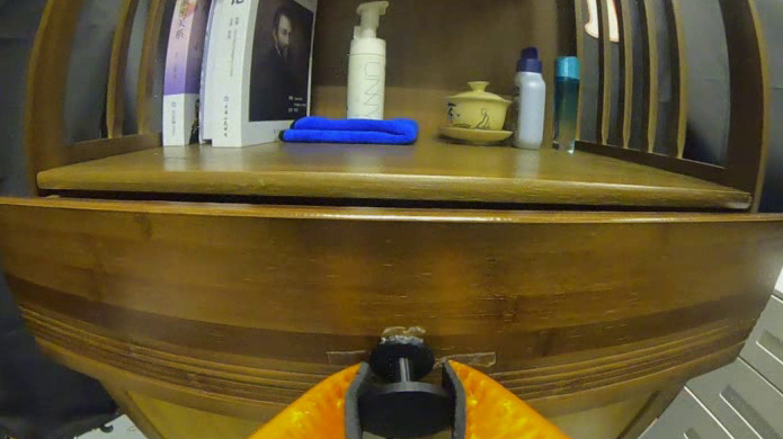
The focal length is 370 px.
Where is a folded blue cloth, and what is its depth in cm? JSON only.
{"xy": [350, 130], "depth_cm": 37.1}
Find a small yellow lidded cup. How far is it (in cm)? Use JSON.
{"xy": [478, 108], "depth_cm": 38.7}
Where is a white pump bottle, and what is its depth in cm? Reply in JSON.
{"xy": [365, 64], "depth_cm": 38.8}
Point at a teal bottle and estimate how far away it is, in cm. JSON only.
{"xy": [567, 101], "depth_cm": 42.0}
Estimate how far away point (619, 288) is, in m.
0.160
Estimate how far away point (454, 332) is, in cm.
16.1
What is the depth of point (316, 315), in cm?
15.6
